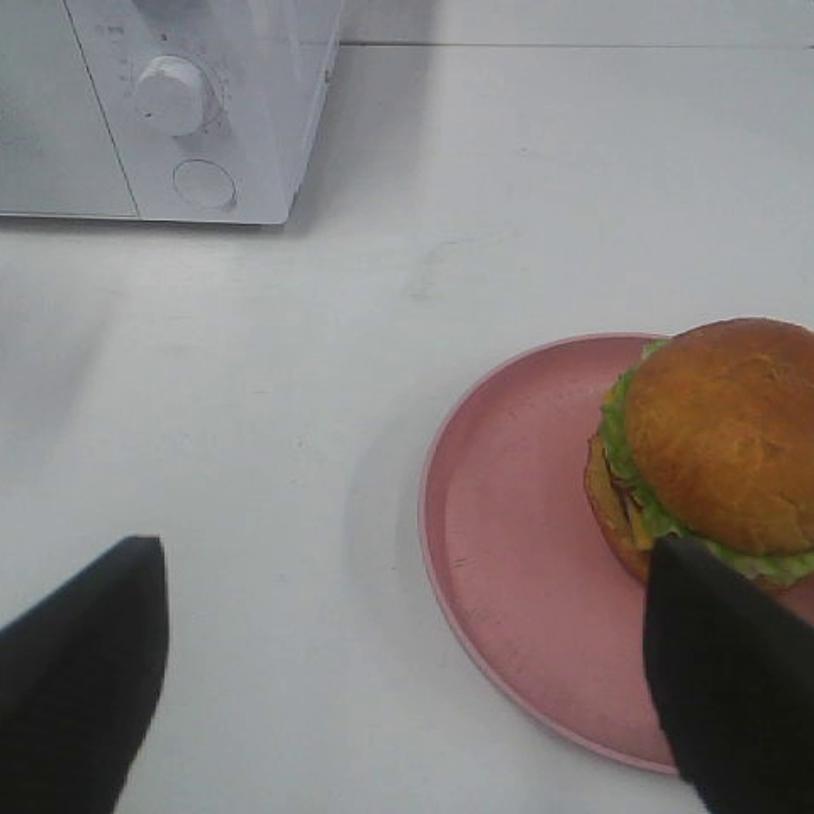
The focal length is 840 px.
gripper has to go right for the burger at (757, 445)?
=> Yes
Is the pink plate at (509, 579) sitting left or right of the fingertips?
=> Right
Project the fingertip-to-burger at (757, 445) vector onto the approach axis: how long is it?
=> 7.1 in
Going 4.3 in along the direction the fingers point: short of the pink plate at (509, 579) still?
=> Yes
